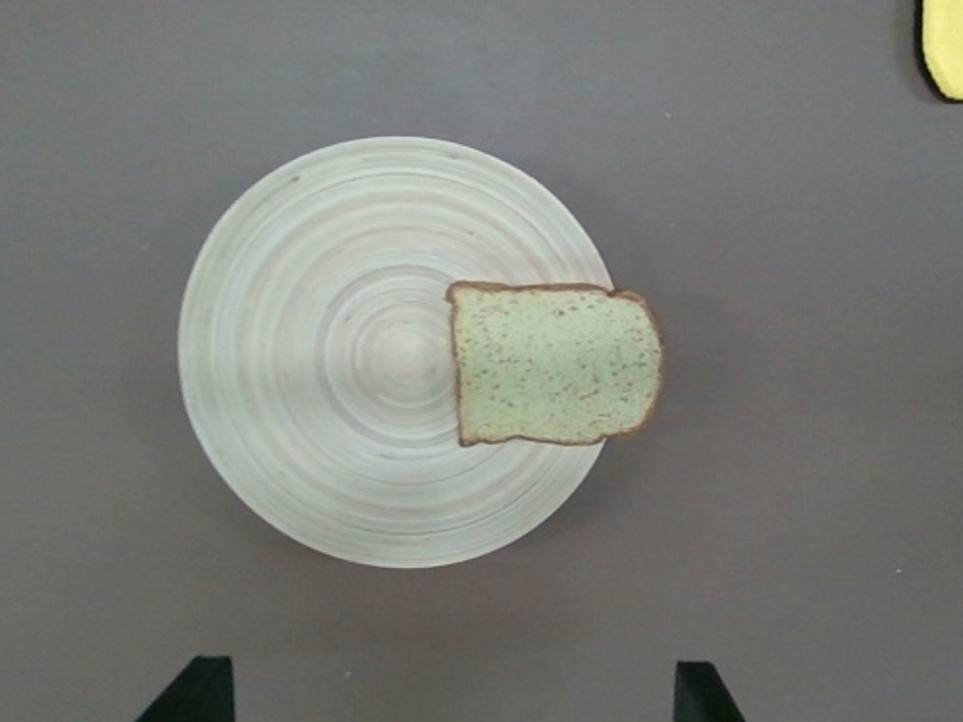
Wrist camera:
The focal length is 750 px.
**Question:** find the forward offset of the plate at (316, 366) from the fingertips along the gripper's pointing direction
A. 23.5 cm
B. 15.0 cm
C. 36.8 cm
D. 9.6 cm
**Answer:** C

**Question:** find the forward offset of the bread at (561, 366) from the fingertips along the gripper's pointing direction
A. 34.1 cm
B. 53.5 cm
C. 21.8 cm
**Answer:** A

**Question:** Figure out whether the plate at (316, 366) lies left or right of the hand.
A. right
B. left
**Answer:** B

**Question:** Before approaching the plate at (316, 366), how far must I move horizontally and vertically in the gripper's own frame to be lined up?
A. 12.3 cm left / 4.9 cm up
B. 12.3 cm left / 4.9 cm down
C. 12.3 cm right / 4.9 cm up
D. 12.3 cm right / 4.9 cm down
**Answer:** A

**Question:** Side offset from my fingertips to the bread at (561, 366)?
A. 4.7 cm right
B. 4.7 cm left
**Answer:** A

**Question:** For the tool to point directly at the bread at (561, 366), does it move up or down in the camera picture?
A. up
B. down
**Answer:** A

